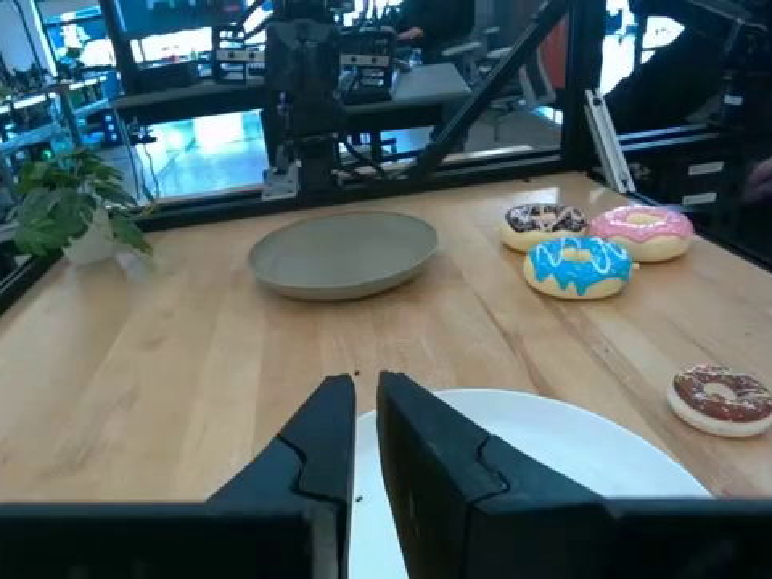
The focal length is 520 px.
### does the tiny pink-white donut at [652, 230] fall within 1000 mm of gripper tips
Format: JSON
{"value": true}

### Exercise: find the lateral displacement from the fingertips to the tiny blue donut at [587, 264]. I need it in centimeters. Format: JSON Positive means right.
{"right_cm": 20.9}

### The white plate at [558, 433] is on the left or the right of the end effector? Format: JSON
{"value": "right"}

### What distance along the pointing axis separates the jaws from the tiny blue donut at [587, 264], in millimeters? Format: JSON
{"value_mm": 301}

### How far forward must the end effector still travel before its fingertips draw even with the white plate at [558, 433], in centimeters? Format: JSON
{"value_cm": 14.2}

